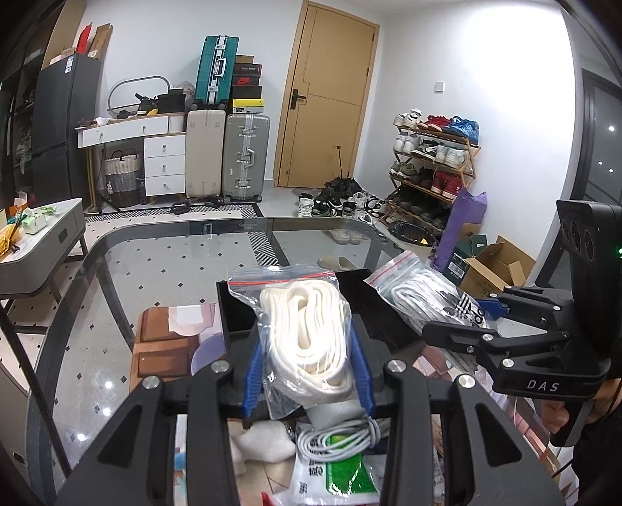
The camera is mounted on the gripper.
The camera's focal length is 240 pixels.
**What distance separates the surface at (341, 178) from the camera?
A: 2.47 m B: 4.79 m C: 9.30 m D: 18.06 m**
A

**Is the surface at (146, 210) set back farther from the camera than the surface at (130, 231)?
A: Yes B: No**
A

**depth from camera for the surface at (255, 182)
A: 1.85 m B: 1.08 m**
A

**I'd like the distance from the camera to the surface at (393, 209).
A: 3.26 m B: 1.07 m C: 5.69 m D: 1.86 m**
D

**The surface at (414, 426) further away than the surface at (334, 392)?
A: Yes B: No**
B

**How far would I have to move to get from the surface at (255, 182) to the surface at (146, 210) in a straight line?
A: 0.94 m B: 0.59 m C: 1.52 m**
A

